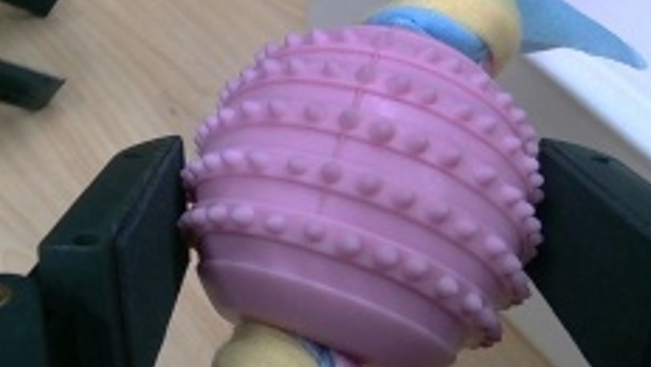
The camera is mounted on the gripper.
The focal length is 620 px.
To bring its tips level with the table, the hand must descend 0.18m.
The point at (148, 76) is 0.00m above the table.
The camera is 0.28m above the table.
